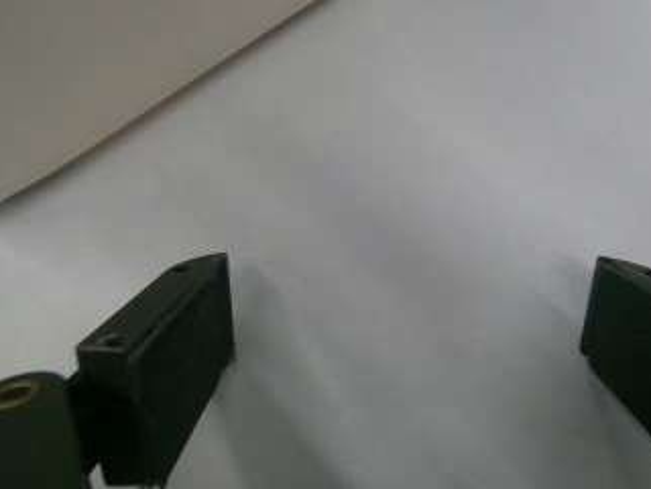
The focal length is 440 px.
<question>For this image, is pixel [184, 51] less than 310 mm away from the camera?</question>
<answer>Yes</answer>
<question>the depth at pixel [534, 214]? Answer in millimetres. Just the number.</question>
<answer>118</answer>
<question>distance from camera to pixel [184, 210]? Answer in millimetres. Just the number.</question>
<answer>129</answer>
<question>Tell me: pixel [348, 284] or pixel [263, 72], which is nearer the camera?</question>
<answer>pixel [348, 284]</answer>
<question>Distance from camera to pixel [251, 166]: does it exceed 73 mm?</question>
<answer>Yes</answer>
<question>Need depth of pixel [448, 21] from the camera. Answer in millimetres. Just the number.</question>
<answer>156</answer>
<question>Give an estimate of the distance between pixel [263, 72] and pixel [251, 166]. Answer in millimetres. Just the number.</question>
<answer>39</answer>
